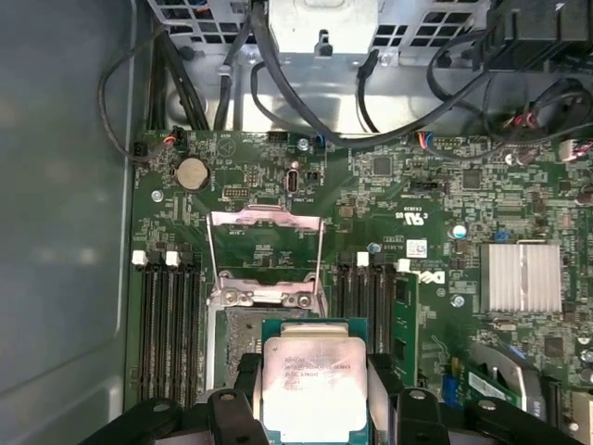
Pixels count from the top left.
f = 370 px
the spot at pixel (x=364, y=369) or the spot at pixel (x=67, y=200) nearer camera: spot at pixel (x=364, y=369)
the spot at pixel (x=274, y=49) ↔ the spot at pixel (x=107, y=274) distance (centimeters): 15.7
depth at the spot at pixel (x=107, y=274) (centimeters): 21.5
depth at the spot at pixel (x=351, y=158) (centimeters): 24.0
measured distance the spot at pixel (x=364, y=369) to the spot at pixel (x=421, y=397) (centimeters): 4.6
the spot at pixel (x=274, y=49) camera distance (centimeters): 16.8
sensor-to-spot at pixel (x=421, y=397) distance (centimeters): 10.9
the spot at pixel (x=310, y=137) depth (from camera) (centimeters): 24.0
